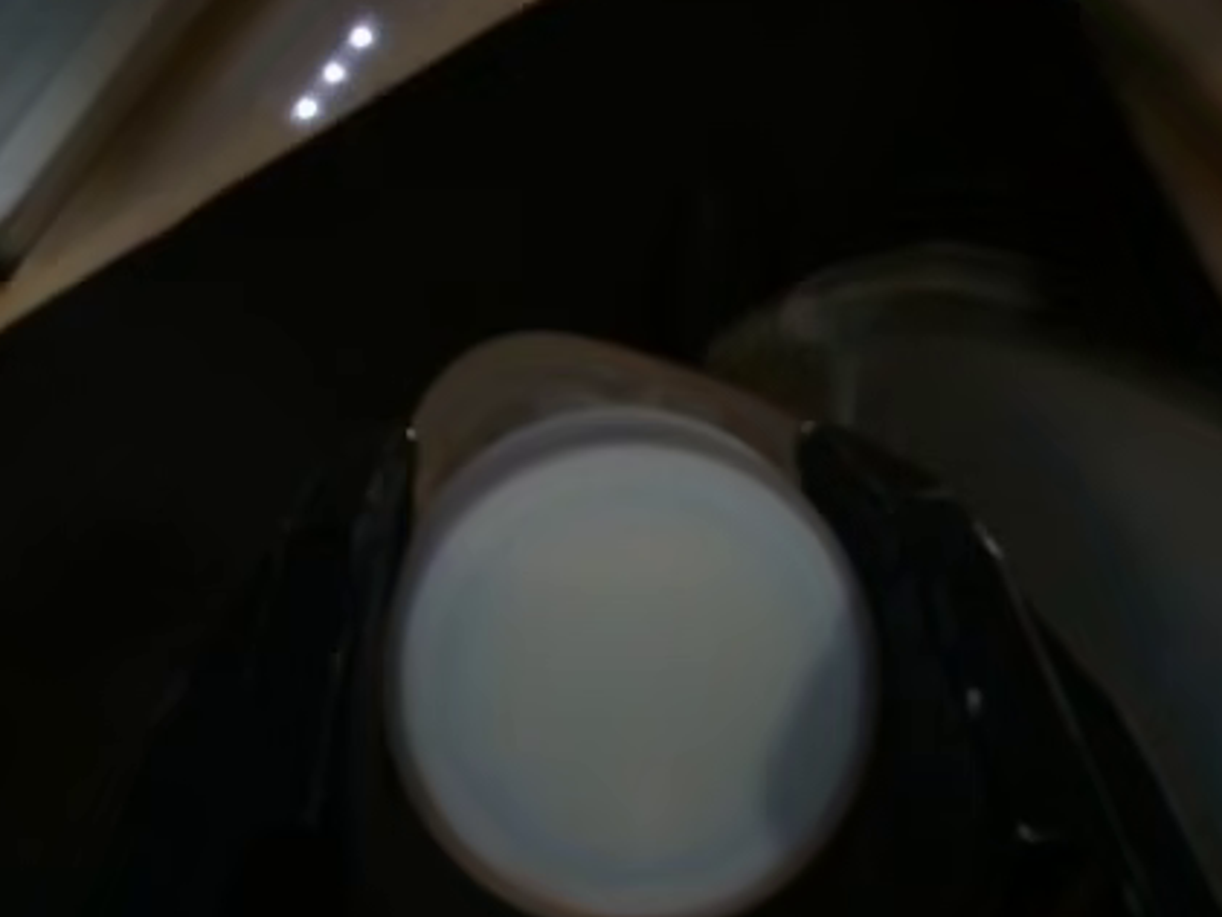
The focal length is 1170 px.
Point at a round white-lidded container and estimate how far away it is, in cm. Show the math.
Location: (634, 674)
Endpoints: (387, 670), (872, 670)
Apparent size = 872 − 387 = 485 px
True size ≈ 3.5 cm
Distance from the camera = focal length × true size / apparent size = 1170 × 3.5 / 485 = 8.4 cm
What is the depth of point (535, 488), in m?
0.086
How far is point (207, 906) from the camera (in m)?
0.061
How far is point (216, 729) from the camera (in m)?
0.070
